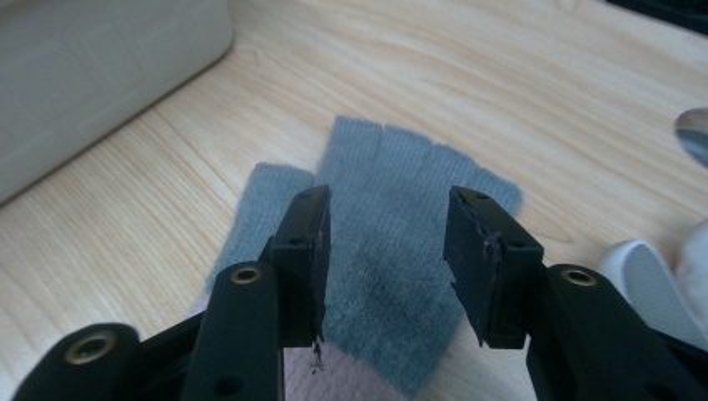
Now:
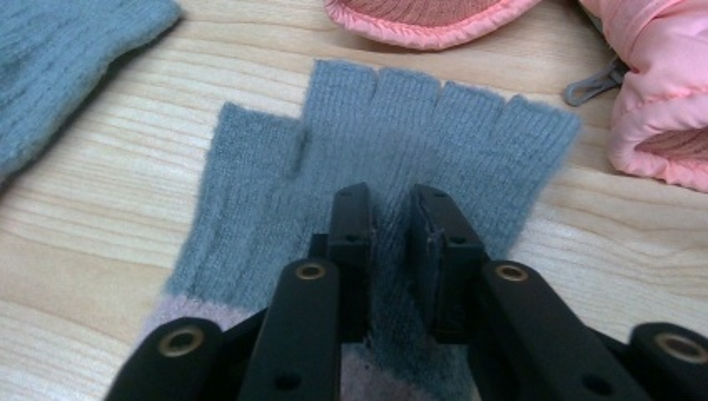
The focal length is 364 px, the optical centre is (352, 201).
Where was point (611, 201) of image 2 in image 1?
out of view
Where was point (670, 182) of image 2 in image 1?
out of view
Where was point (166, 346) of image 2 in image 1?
on the gripper
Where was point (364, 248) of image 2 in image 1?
on the gripper
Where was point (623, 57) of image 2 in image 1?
out of view
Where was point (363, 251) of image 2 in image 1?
on the gripper
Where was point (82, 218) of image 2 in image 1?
out of view
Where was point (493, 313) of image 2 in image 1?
on the gripper
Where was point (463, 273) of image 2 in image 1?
on the gripper
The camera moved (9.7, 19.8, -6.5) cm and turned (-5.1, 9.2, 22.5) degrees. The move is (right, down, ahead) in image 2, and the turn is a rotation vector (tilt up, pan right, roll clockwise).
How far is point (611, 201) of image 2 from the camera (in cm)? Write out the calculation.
In image 1: out of view, so can't triangulate
Depth ≈ 12.1 cm
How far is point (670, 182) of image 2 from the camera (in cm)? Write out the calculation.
In image 1: out of view, so can't triangulate
Depth ≈ 11.9 cm
